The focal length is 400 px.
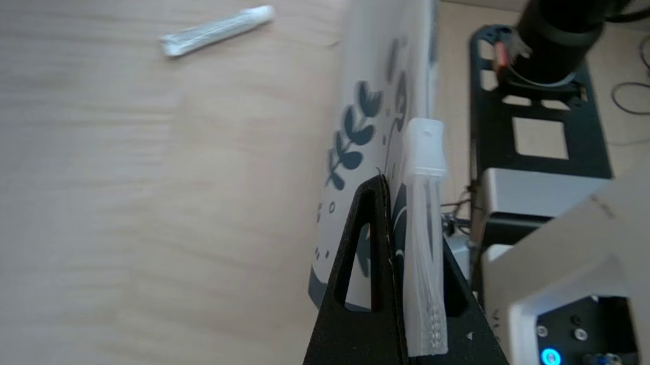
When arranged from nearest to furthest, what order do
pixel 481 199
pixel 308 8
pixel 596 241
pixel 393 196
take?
pixel 393 196 → pixel 596 241 → pixel 308 8 → pixel 481 199

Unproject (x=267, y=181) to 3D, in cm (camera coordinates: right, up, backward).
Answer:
(-3.2, 0.0, -22.9)

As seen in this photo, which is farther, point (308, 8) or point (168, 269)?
point (308, 8)

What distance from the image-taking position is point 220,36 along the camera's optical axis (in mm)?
271

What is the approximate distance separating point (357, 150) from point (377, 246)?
2.29 inches

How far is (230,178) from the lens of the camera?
0.23 metres

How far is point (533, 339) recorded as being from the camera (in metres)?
0.32

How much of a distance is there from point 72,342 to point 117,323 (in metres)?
0.02

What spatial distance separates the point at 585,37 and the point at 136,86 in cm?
41.9

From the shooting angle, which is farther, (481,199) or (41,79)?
(481,199)

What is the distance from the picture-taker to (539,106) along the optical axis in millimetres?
467

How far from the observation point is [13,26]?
0.27 metres

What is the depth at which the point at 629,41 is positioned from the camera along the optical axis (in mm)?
1404

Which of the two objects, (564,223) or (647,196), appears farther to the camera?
(564,223)

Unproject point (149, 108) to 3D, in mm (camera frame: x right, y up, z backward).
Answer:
(-102, 43, -247)

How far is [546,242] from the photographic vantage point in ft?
0.91

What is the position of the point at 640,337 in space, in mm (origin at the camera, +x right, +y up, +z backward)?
(147, -72, -176)

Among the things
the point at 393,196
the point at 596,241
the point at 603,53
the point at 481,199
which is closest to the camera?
the point at 393,196

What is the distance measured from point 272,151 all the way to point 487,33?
1.335 feet

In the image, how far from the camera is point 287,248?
0.696 feet

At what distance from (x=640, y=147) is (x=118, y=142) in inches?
57.55

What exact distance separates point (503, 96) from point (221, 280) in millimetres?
403

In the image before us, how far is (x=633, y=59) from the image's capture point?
1362 millimetres
